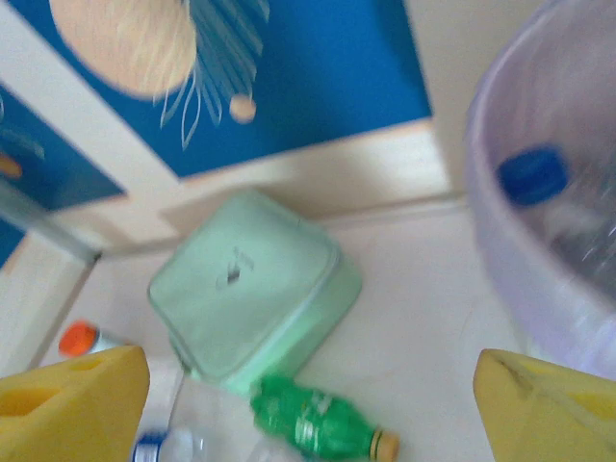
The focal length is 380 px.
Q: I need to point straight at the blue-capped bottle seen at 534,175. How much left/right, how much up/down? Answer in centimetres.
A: 10.9 cm to the right, 1.4 cm up
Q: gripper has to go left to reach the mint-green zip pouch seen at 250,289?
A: yes
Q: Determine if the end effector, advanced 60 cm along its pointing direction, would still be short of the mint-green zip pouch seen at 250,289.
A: no
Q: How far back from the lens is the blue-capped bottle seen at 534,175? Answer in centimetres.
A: 18.4 cm
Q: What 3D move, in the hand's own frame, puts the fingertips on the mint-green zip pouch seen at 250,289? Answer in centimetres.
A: 7.4 cm to the left, 20.7 cm down, 32.3 cm forward
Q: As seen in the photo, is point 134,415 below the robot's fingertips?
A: yes
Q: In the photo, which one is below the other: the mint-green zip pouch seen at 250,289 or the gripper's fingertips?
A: the gripper's fingertips
